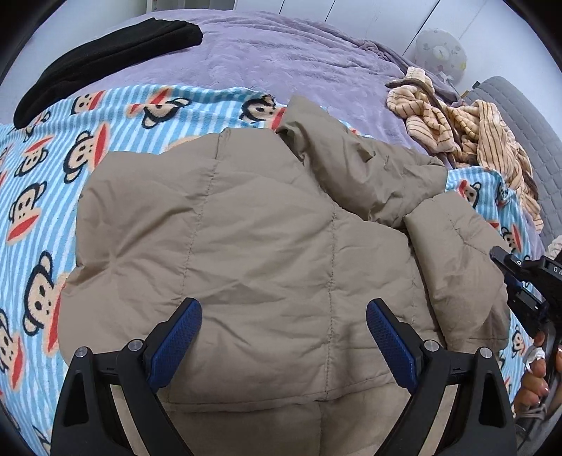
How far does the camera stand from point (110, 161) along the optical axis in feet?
0.368

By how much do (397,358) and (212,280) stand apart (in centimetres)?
10.3

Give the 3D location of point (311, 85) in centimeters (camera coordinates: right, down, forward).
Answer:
(5.6, -30.4, 34.5)

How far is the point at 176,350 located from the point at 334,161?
0.603 feet

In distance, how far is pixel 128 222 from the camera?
4.51 inches

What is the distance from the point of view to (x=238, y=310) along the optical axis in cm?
11.9

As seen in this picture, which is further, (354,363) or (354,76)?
(354,76)

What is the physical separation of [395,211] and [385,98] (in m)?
0.433

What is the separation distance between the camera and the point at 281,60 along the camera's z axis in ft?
1.154

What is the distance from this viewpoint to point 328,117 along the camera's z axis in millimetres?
198

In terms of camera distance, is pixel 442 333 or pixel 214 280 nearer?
pixel 214 280

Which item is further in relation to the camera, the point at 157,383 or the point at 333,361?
the point at 333,361

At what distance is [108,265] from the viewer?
10.4 centimetres

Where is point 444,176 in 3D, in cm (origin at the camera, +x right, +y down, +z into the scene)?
(21.5, -8.4, 22.1)

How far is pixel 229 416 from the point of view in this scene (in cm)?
9.6

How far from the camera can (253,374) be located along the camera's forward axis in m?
0.105

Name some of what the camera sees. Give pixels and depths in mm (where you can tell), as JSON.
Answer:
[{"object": "blue striped monkey-print blanket", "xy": [42, 196]}, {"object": "large tan puffer jacket", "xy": [267, 239], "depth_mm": 137}, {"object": "crumpled yellow striped garment", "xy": [467, 130]}, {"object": "purple bedspread", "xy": [281, 56], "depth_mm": 362}, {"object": "black garment", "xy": [105, 56]}]
